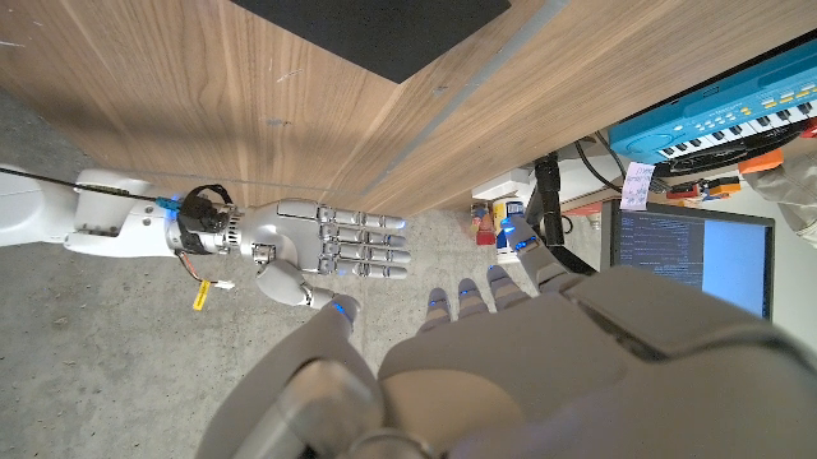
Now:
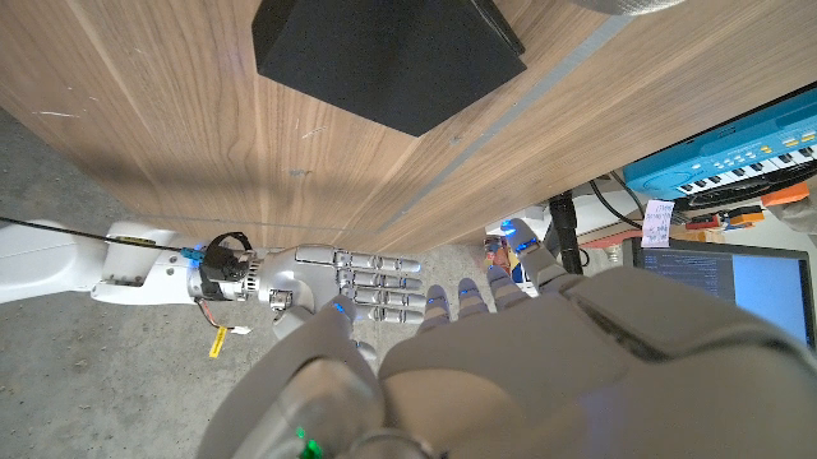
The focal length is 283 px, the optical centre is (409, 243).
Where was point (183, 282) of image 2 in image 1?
[161, 233]
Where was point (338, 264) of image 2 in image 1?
[322, 219]
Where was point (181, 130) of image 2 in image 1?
[144, 68]
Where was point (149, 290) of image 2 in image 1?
[126, 240]
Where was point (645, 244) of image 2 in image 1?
[623, 206]
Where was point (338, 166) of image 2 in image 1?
[318, 116]
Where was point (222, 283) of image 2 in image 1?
[202, 235]
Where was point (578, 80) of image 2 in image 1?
[565, 25]
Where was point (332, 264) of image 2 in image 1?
[315, 219]
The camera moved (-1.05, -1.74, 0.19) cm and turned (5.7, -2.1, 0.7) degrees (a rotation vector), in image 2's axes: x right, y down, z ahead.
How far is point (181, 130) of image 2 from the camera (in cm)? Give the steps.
In image 1: (144, 68)
Lens distortion: small, but non-square pixels can throw off triangulation
Depth ≈ 30.9 cm
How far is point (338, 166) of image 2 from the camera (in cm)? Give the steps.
In image 1: (318, 116)
Lens distortion: small, but non-square pixels can throw off triangulation
Depth ≈ 39.6 cm
